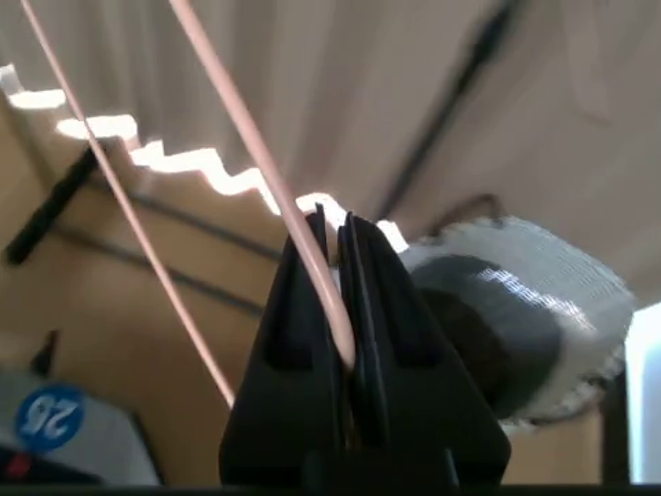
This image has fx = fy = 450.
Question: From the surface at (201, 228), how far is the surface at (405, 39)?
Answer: 26.5 in

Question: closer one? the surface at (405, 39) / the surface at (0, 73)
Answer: the surface at (405, 39)

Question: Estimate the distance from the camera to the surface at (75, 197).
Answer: 42.0 in

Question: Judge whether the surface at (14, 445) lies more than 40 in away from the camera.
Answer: no

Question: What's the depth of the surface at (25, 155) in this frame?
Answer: 41.4 in

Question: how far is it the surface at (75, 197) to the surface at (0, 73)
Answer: 14.0 in

